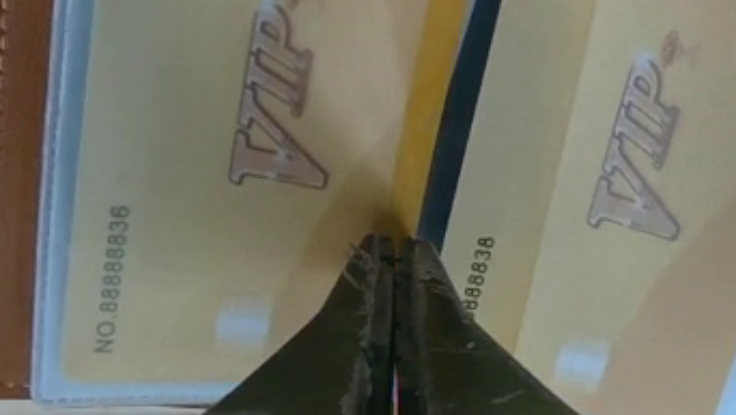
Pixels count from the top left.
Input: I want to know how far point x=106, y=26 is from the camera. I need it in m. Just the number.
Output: 0.131
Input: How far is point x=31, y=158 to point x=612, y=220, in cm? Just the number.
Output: 9.1
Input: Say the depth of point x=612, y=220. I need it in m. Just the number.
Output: 0.149
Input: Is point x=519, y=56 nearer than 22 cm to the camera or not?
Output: yes
